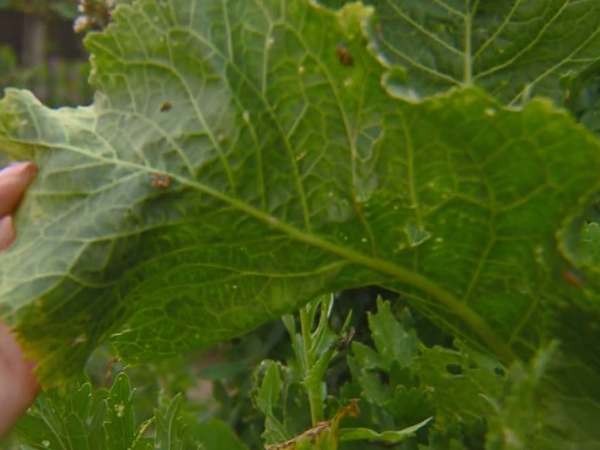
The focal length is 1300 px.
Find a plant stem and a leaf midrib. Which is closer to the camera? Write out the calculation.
Plant stem: pixel (309, 366), depth ≈ 62.9 cm
Leaf midrib: pixel (326, 247), depth ≈ 53.3 cm
Comparison: 53.3 < 62.9
Closer: leaf midrib
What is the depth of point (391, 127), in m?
0.502
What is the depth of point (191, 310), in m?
0.565
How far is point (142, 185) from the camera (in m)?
0.518
